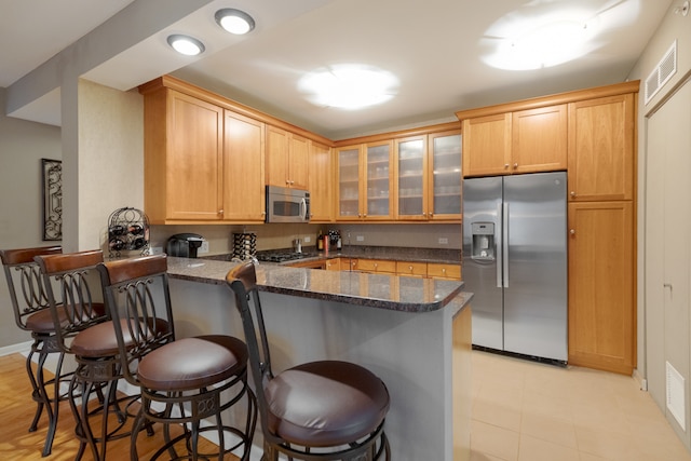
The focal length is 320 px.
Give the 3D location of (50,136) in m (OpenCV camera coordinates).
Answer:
(-3.16, -1.01, 3.47)

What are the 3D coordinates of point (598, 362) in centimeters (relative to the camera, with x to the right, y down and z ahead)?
(223, 116, 286)

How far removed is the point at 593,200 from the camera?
2.87 metres

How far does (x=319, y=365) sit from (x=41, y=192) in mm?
3876

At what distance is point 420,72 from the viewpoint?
2.95m

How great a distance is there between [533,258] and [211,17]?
3094 millimetres

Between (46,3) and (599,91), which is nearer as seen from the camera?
(46,3)

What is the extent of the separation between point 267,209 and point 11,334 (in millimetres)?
2822

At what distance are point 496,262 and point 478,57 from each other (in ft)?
6.06

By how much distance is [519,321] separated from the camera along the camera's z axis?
10.1ft

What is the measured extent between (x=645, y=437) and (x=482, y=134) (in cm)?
266

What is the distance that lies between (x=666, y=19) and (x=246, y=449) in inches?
139

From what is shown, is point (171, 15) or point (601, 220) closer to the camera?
point (171, 15)

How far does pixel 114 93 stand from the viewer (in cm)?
254

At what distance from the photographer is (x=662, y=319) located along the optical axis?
7.27 ft

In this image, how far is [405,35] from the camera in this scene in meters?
2.34

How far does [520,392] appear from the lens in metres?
2.50

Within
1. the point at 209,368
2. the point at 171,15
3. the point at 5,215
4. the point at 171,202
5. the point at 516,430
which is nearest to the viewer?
the point at 209,368

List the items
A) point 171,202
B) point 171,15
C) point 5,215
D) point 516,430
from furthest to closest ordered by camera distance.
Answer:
point 5,215
point 171,202
point 516,430
point 171,15

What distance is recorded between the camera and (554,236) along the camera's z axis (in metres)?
2.93

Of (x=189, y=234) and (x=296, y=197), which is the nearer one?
(x=189, y=234)

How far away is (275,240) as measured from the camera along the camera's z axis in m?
4.25

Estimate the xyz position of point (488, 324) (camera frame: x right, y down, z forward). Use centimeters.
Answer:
(142, 94, 322)
